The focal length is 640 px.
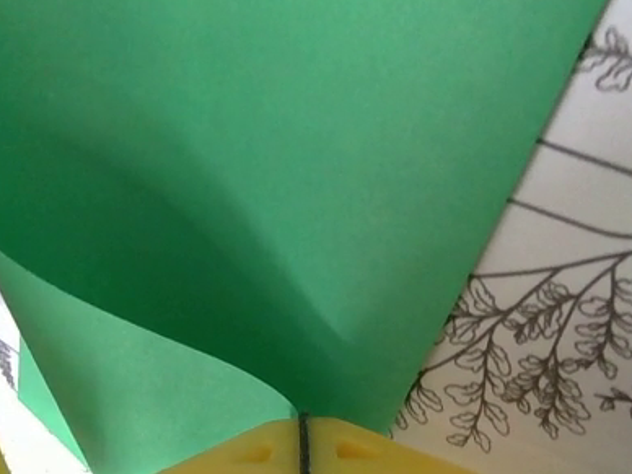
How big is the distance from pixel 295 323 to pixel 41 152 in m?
0.05

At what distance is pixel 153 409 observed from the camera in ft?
0.36

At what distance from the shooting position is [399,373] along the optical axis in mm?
89

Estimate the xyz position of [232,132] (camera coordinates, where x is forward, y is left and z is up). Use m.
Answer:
(0.087, 0.012, 0.014)

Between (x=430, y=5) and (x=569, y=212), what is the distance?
0.093 feet

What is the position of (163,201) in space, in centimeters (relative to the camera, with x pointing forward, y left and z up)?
(9.6, 2.3, 0.6)

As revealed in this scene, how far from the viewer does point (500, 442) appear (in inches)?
3.46

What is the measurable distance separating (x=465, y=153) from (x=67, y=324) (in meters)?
0.08

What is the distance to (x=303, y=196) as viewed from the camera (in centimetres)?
8.4

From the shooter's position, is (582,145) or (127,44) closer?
(582,145)

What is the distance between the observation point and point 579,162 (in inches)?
2.73

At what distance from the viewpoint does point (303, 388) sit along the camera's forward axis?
94 mm

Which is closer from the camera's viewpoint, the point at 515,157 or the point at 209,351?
the point at 515,157

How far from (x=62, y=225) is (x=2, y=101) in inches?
0.90

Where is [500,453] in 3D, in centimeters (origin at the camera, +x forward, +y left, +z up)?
(8.8, -2.5, -2.9)

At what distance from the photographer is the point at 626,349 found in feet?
0.24

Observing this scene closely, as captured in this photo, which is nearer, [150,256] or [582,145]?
[582,145]

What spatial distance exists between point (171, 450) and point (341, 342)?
4.4 cm

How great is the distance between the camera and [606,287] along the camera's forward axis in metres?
0.07

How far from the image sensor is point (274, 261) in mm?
89

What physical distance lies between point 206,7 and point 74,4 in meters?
0.02
